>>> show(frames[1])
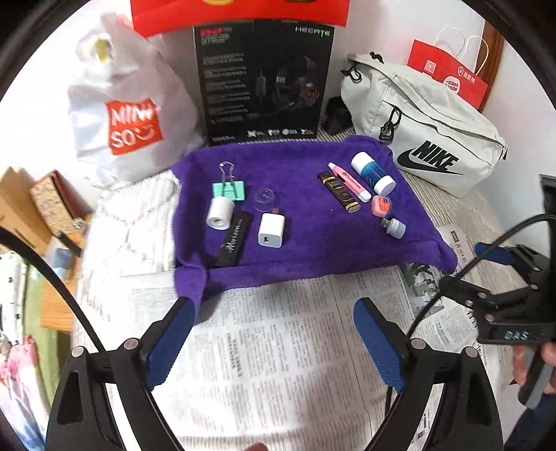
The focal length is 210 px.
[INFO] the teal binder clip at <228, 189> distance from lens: 27.9 centimeters
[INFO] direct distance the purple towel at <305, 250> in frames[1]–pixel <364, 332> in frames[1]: 16.3 centimeters
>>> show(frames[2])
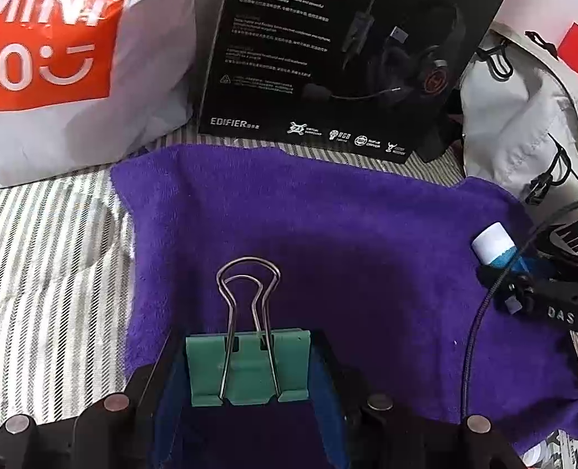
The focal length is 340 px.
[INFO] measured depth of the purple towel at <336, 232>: 23.7 centimeters
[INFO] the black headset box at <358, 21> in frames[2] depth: 20.5 centimeters
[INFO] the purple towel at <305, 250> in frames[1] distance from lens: 25.2 centimeters
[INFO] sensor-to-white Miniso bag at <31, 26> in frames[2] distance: 9.5 centimeters
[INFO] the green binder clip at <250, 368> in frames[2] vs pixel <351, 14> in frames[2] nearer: the green binder clip at <250, 368> in frames[2]
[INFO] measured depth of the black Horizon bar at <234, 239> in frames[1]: 24.3 centimeters
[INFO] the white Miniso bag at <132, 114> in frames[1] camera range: 19.9 centimeters
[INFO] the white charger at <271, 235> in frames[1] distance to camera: 23.3 centimeters
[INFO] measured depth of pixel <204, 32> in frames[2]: 20.7 centimeters
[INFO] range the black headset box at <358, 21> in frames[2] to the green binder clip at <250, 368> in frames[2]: 22.9 centimeters
